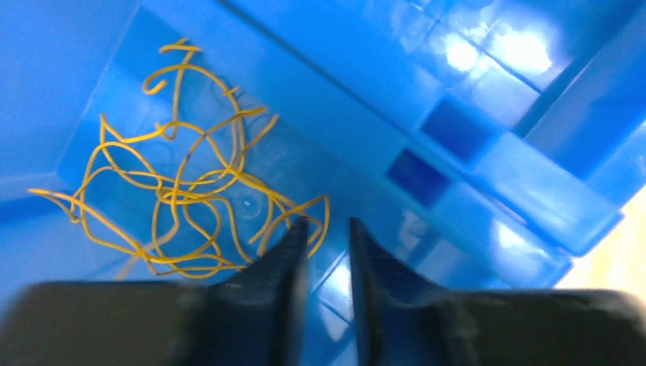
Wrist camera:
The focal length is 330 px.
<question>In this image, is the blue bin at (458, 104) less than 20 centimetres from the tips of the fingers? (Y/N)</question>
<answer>Y</answer>
